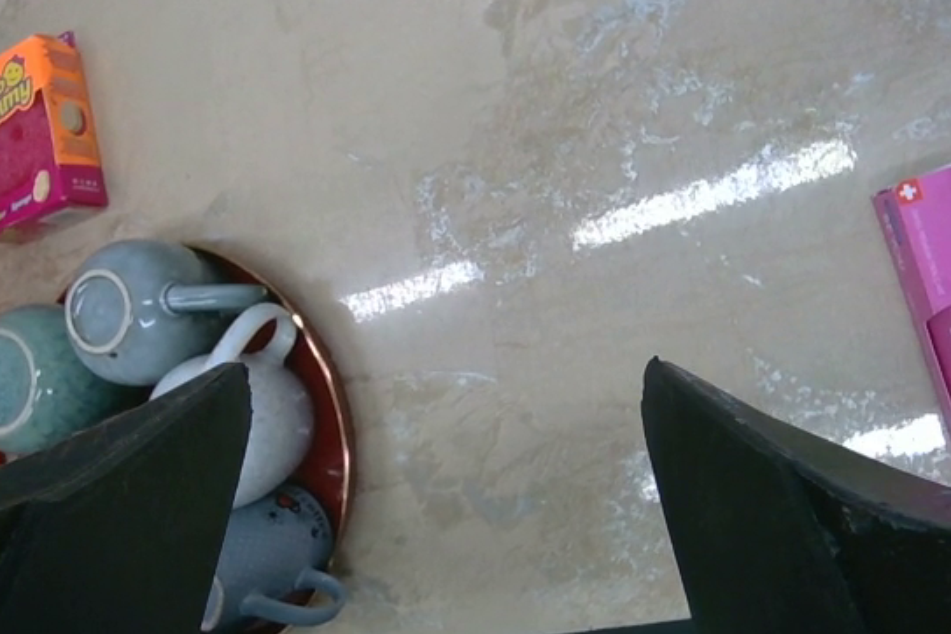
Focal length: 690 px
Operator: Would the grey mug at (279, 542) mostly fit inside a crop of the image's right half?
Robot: no
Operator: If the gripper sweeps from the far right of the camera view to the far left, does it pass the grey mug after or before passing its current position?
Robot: after
